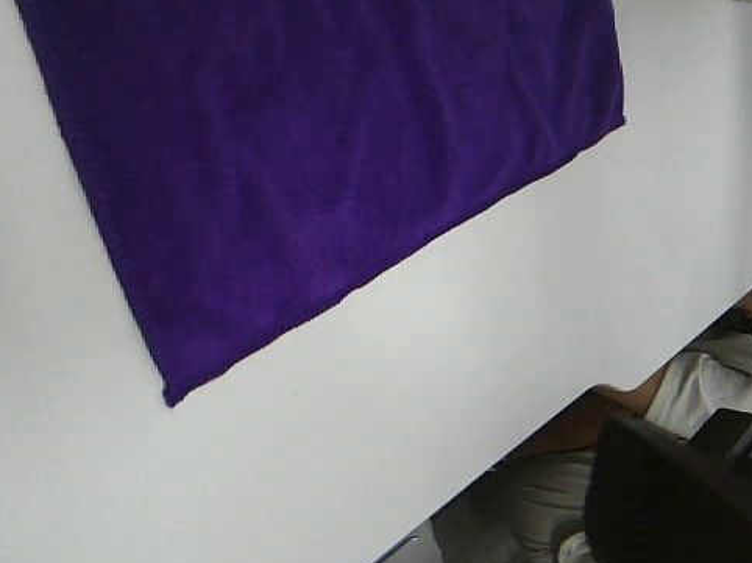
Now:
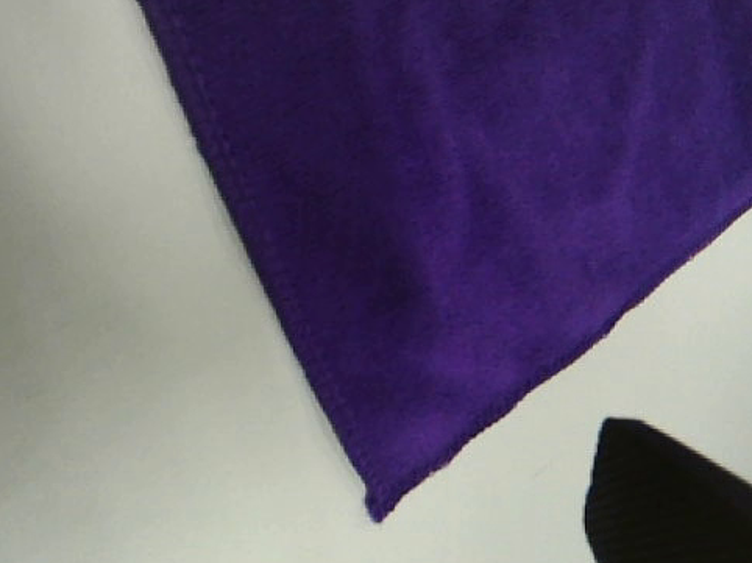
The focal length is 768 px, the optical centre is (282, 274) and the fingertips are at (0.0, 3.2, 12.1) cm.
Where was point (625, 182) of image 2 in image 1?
[350, 201]
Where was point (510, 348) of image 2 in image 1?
[268, 299]
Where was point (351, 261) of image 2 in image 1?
[157, 220]
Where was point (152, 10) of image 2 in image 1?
[37, 47]
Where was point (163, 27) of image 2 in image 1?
[43, 59]
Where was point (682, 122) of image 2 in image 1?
[390, 167]
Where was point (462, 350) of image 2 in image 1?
[234, 294]
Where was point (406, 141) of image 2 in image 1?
[197, 150]
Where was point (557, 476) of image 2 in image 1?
[307, 398]
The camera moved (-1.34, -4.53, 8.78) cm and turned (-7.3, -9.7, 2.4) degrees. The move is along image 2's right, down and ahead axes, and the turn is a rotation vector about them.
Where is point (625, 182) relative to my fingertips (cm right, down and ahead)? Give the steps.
In image 1: (350, 201)
Lens distortion: small
With the camera's turn undone = (350, 201) rotated by (7.3, 9.7, -2.4) degrees = (482, 91)
Shift in x = 482 - 625 = -143 px
Pixels from centre = 482 - 282 = 200 px
Depth = (focal length × move right - pixels from centre × move ahead) / shift = (768 × (-1.34) - 200 × 8.78) / (-143) = (-1029.12 - 1756) / (-143) = -2785.12 / (-143) = 19.5 cm
Right of the camera = (x - centre x) × depth / focal length = (625 - 282) × 19.5 / 768 = 8.7 cm
Down from the camera = (y - centre y) × depth / focal length = (182 - 274) × 19.5 / 768 = -2.3 cm
From the fingertips = (right, down, depth) - fingertips = (8.7, -2.3, 19.5) - (0.0, 3.2, 12.1) = (8.7, -5.5, 7.4) cm
Would closing now pinch that exact spot? no
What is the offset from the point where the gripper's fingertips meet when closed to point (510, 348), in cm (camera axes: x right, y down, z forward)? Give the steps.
In image 1: (268, 299)
Lens distortion: small
With the camera's turn undone = (268, 299) rotated by (7.3, 9.7, -2.4) degrees = (398, 198)
Shift in y = 198 - 348 = -150 px
Pixels from centre = 198 - 274 = -76 px
Depth = (focal length × move down - pixels from centre × move ahead) / shift = (768 × (-4.53) - (-76) × 8.78) / (-150) = (-3479.04 - (-667.28)) / (-150) = -2811.76 / (-150) = 18.7 cm
Right of the camera = (x - centre x) × depth / focal length = (510 - 282) × 18.7 / 768 = 5.6 cm
Down from the camera = (y - centre y) × depth / focal length = (348 - 274) × 18.7 / 768 = 1.8 cm
From the fingertips = (right, down, depth) - fingertips = (5.6, 1.8, 18.7) - (0.0, 3.2, 12.1) = (5.6, -1.4, 6.6) cm
Would closing now pinch that exact spot? no
